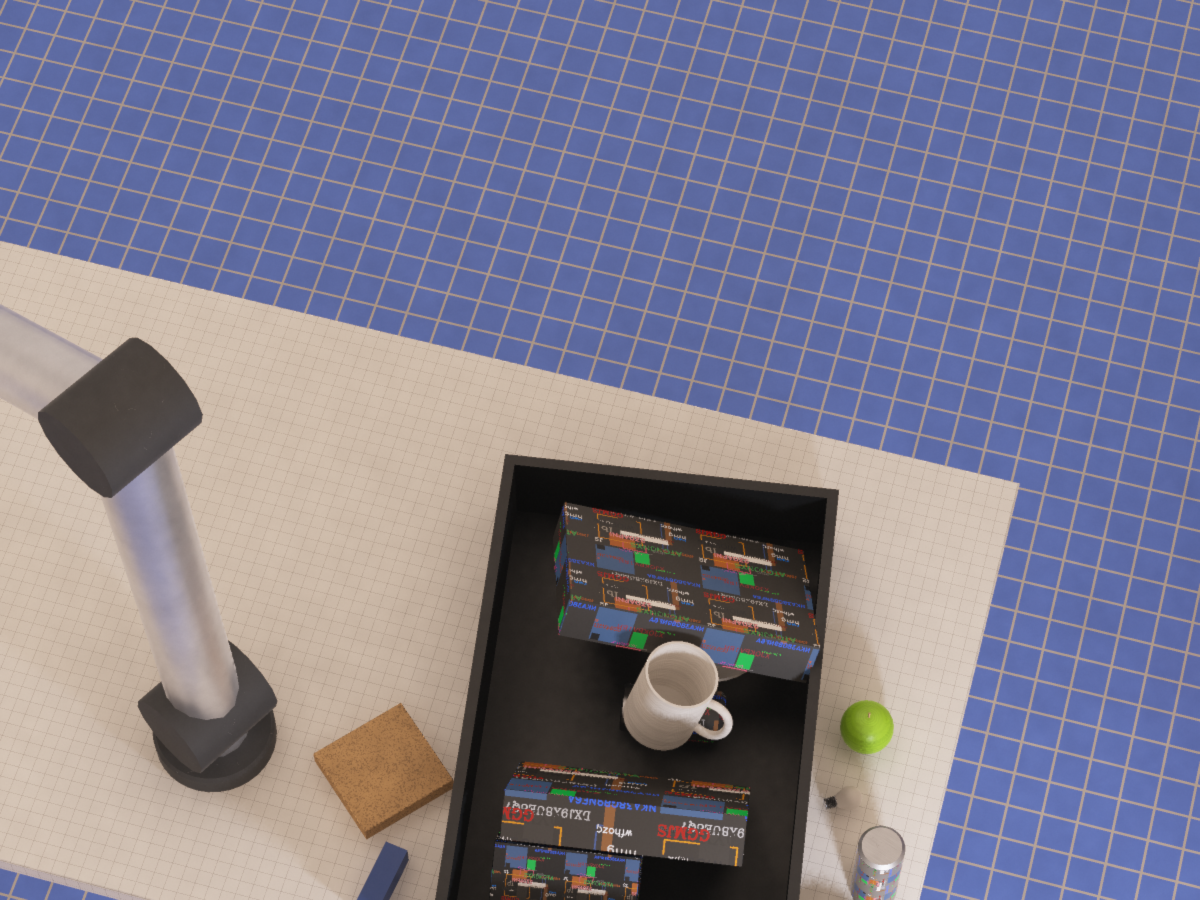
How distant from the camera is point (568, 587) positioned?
361.0 centimetres

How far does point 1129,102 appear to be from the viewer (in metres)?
4.94

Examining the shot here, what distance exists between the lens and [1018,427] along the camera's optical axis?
465.3 cm

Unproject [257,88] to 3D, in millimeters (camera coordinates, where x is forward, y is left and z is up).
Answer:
(4951, 534, 563)

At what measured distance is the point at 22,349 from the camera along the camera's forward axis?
125.09 inches

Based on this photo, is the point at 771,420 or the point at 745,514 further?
the point at 771,420

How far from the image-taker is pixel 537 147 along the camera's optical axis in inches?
192.78

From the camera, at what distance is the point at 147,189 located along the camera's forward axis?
15.943ft

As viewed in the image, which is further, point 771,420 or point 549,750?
point 771,420

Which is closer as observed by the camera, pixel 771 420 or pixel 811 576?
pixel 811 576

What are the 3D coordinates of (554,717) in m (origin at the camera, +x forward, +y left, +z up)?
(3.751, 0.054, -0.316)

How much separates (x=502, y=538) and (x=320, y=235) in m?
1.21

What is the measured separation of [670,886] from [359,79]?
175.9 centimetres

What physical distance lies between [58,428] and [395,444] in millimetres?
904

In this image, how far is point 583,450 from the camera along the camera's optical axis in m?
3.93

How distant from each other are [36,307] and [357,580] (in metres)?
0.57

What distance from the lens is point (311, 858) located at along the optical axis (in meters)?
3.67

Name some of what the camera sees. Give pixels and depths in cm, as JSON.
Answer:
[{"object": "can", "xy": [877, 864], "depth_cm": 352.1}]
